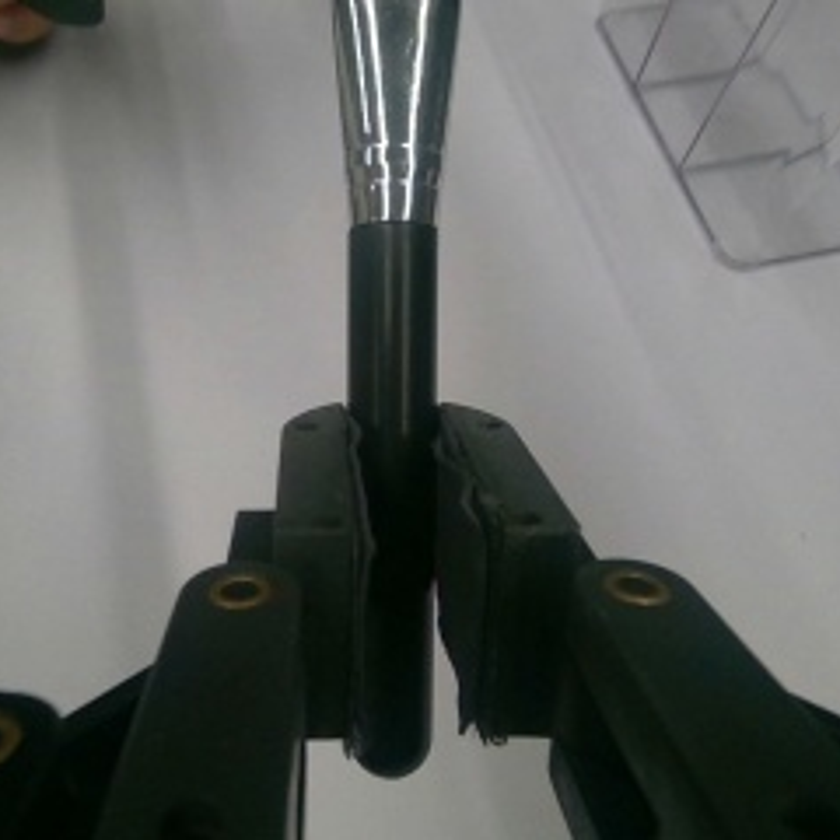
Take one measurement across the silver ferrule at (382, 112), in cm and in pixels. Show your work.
True span ~ 1.1 cm
Edges: (344, 112), (446, 112)
Span in the image = 446 - 344 = 102 px
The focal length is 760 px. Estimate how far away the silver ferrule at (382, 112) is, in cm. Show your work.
Depth = focal length * true span / span in the image = 760 * 1.1 / 102 = 8.2 cm
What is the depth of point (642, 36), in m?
0.272
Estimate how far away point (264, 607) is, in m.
0.063
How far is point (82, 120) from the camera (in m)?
0.279
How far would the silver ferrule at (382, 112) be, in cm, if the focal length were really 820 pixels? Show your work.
Depth = focal length * true span / span in the image = 820 * 1.1 / 102 = 8.8 cm
